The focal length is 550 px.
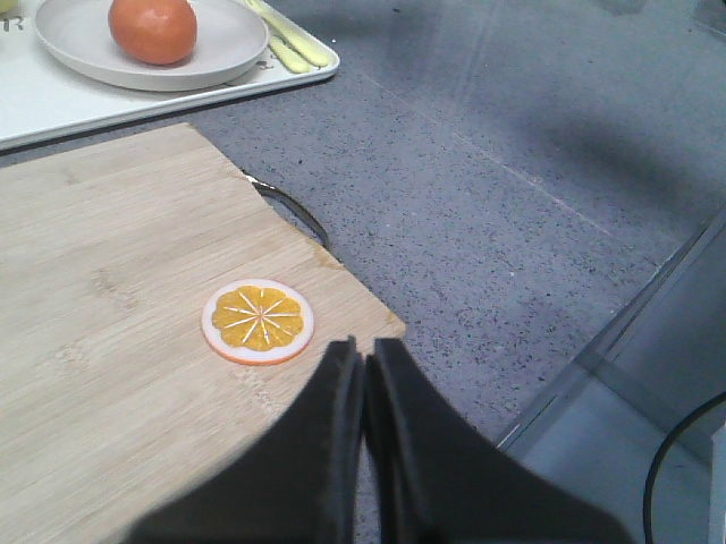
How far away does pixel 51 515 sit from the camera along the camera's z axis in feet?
0.702

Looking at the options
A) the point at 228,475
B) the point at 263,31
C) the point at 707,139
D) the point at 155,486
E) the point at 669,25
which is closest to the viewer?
the point at 228,475

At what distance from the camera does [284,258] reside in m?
0.332

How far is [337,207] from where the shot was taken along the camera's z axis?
0.404 metres

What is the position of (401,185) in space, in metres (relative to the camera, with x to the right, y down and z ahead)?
(0.029, -0.049, 0.439)

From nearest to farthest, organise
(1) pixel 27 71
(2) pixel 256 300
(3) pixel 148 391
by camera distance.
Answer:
(3) pixel 148 391 < (2) pixel 256 300 < (1) pixel 27 71

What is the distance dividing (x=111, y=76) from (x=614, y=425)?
52.76 inches

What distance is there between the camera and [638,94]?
0.658 metres

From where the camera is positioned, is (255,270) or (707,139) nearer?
(255,270)

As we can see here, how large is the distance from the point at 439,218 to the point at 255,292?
0.169 meters

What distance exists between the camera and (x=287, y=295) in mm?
307

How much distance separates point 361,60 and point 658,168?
31.5cm

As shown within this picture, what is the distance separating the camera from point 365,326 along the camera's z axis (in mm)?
306

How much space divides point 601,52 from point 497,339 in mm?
558

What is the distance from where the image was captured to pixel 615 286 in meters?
0.397

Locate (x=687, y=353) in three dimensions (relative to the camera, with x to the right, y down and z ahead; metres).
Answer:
(0.694, 0.228, 1.202)

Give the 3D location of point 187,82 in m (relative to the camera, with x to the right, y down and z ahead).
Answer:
(-0.143, -0.134, 0.455)

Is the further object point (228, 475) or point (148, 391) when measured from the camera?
point (148, 391)

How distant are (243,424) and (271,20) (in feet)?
1.530

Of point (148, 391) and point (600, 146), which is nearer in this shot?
point (148, 391)

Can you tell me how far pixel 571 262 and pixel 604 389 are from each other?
117.6 cm

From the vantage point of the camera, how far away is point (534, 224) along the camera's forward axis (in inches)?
17.04

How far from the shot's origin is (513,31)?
0.740 meters
